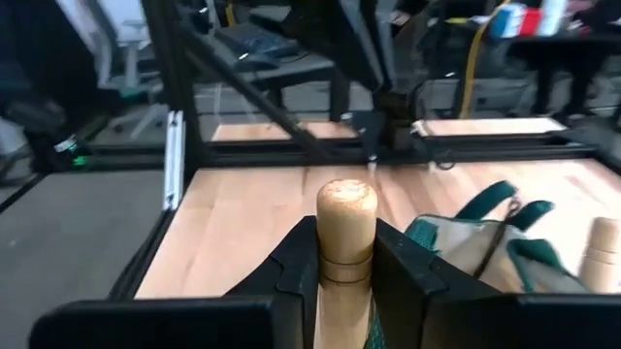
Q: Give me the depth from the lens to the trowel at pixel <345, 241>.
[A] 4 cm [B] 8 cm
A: [B]
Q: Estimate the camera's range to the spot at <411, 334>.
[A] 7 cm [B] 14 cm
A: [A]
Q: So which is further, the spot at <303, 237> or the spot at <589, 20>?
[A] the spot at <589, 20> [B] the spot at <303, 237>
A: [A]
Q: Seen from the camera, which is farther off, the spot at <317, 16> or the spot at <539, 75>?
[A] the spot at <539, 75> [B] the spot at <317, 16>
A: [A]
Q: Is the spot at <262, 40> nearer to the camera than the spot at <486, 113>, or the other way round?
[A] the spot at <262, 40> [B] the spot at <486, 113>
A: [A]
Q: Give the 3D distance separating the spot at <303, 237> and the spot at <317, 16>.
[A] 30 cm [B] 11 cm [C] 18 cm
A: [C]
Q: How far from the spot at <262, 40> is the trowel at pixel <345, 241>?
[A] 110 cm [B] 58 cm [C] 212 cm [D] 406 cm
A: [A]
